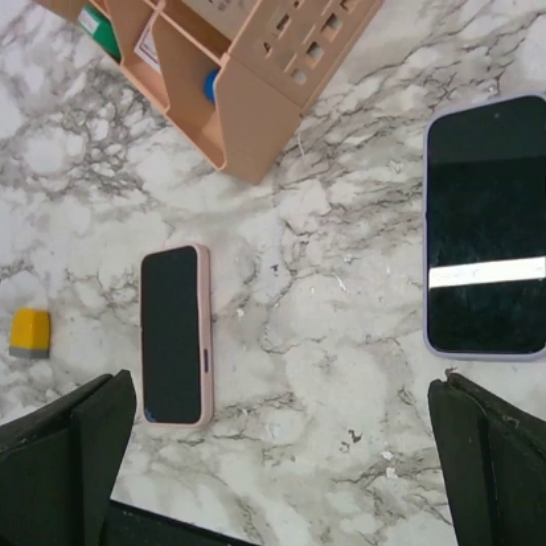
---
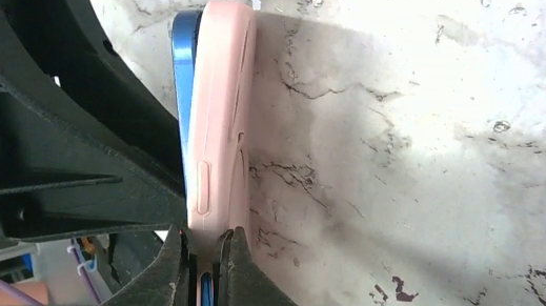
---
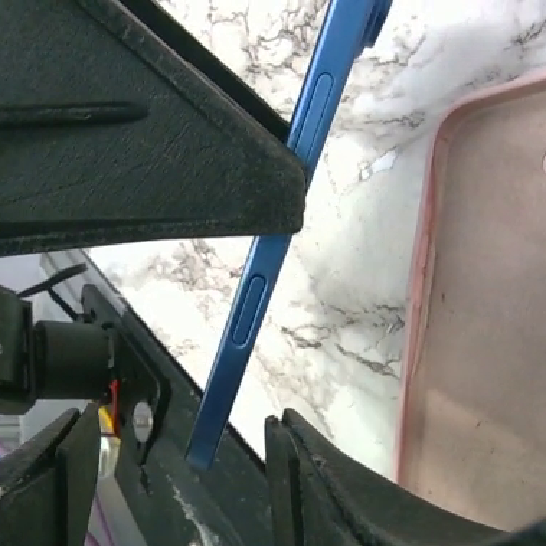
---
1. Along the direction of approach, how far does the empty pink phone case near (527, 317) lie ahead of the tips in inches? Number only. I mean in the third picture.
1.5
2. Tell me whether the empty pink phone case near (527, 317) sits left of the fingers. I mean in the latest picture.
nope
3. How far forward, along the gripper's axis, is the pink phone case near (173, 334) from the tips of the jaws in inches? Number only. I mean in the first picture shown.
7.5
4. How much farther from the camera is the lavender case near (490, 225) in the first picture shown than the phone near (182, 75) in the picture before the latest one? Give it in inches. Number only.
6.5
